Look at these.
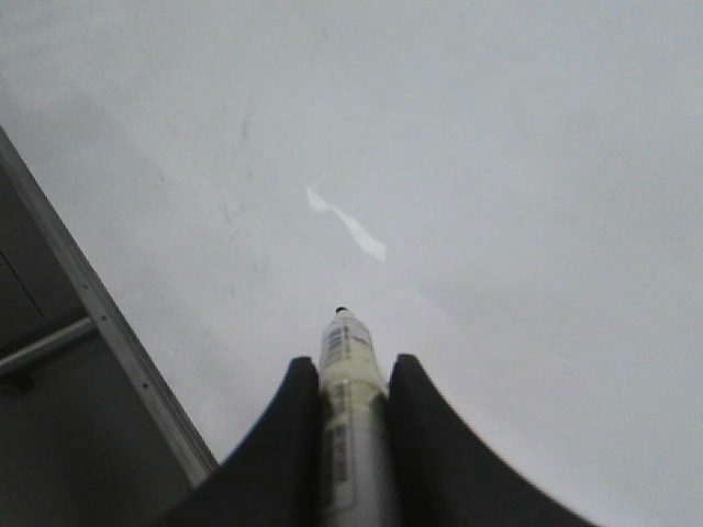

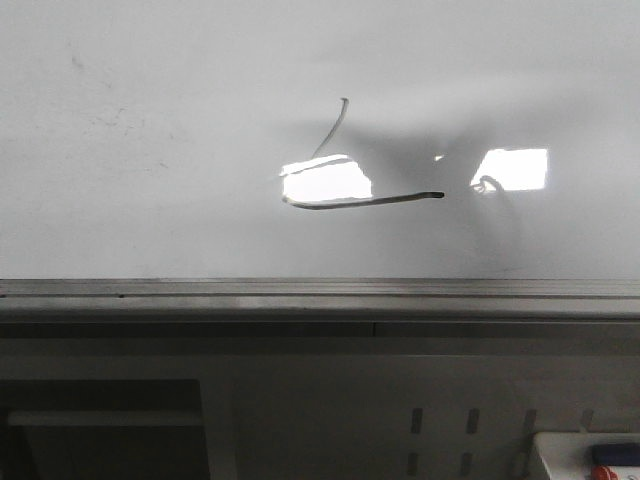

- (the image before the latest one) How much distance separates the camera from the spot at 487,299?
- That's 229 millimetres.
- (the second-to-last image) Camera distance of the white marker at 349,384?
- 101 millimetres, roughly.
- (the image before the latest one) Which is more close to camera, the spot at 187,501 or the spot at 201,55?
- The spot at 187,501, I think.
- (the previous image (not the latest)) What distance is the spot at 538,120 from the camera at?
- 229 millimetres from the camera.
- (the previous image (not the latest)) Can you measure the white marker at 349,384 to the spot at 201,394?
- Just about 226 millimetres.
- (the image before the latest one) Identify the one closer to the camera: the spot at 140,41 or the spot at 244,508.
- Should be the spot at 244,508.
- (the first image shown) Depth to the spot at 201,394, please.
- 303 millimetres from the camera.
